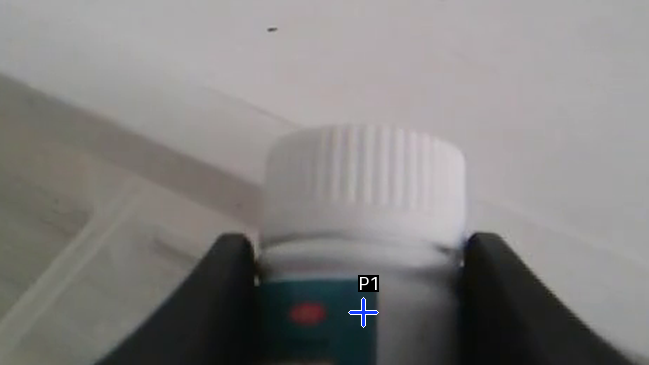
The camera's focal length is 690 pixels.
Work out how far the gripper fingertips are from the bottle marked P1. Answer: about 2.5 cm
